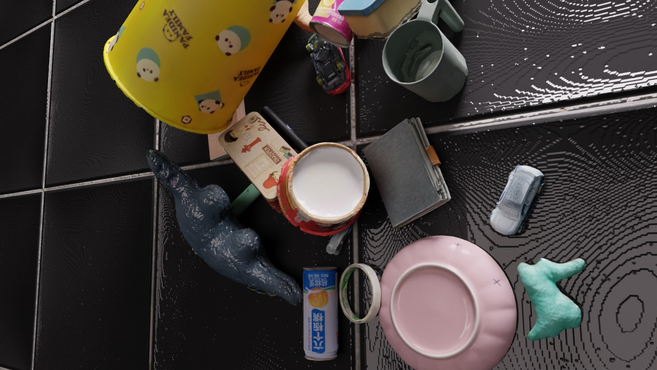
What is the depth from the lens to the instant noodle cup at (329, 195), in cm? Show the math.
Opposite edges: (323, 142), (323, 236)
True size across the view: about 13.2 cm
Size in pixels = 236 - 142 = 94 px
Focal length: about 470 px
Depth = focal length * true size / size in pixels = 470 * 13.2 / 94 = 66.0 cm
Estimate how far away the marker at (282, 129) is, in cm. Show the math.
Opposite edges: (262, 108), (304, 149)
True size across the view: about 10.1 cm
Size in pixels = sqrt((304 - 262)^2 + (149 - 108)^2) = 59 px
Depth = focal length * true size / size in pixels = 470 * 10.1 / 59 = 80.5 cm
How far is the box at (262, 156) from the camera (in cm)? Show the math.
Opposite edges: (218, 136), (281, 211)
True size across the view: about 16.4 cm
Size in pixels = sqrt((281 - 218)^2 + (211 - 136)^2) = 98 px
Depth = focal length * true size / size in pixels = 470 * 16.4 / 98 = 78.7 cm
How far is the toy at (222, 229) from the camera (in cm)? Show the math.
Opposite edges: (155, 150), (270, 295)
True size across the view: about 31.4 cm
Size in pixels = sqrt((270 - 155)^2 + (295 - 150)^2) = 185 px
Depth = focal length * true size / size in pixels = 470 * 31.4 / 185 = 79.8 cm
